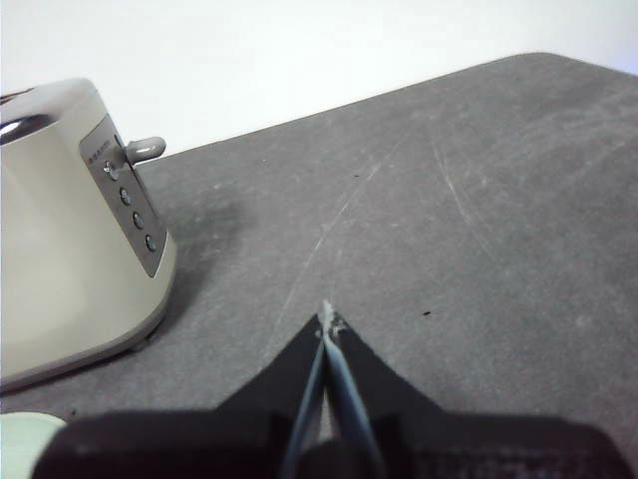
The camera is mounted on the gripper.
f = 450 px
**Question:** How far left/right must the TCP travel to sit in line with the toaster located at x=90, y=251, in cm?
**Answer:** Roughly 15.6 centimetres to the left.

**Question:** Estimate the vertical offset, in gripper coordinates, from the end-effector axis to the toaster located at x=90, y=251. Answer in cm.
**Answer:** Move the gripper 4.4 centimetres down.

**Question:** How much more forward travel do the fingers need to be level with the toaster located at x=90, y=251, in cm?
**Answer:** Roughly 15.9 centimetres ahead of the tips.

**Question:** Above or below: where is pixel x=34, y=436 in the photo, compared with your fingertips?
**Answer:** Pixel x=34, y=436 appears below the fingertips in the photo.

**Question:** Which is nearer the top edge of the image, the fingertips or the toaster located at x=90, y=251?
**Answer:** The toaster located at x=90, y=251 is nearer the top of the image than the fingertips.

